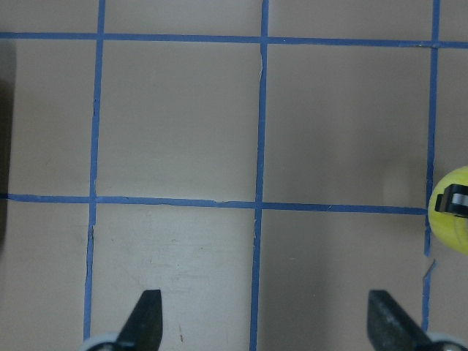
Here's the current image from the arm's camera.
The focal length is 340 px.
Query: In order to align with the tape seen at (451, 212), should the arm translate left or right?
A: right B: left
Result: A
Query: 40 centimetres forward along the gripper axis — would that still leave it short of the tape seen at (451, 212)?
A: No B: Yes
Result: A
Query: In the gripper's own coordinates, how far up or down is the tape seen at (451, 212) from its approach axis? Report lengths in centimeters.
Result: 0.3 centimetres up
